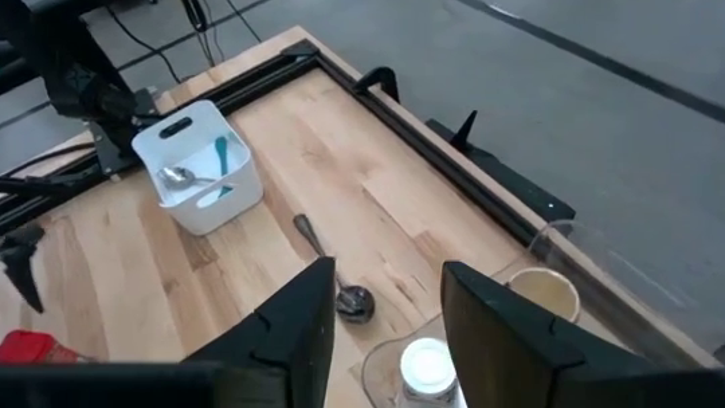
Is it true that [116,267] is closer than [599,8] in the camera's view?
Yes

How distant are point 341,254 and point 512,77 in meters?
1.822

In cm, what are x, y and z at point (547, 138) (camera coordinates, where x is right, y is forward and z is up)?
(75.9, 181.2, 26.8)

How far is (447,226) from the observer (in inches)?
22.17

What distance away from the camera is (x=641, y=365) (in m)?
0.059

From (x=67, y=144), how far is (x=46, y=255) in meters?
0.270

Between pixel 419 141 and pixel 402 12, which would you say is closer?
pixel 419 141

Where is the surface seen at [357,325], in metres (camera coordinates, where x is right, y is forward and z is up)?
(-0.006, 0.500, -0.139)

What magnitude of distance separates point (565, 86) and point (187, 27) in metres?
2.418

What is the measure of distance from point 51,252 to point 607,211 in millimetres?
1622

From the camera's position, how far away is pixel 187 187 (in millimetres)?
678

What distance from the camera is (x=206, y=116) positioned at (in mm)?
707

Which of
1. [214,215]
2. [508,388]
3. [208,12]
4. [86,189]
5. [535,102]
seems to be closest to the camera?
[508,388]

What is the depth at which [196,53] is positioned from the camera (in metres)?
2.701

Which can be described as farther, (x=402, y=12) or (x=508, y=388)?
(x=402, y=12)

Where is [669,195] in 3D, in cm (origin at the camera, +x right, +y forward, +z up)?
(108.0, 155.5, 3.1)

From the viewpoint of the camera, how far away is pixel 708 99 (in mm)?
1798

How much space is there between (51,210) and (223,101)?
347mm

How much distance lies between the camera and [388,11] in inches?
104.29

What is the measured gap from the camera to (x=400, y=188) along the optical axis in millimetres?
617

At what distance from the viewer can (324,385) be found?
0.299 ft

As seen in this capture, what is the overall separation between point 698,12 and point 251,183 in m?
2.536

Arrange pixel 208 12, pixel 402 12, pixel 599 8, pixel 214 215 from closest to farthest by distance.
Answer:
pixel 214 215
pixel 599 8
pixel 402 12
pixel 208 12
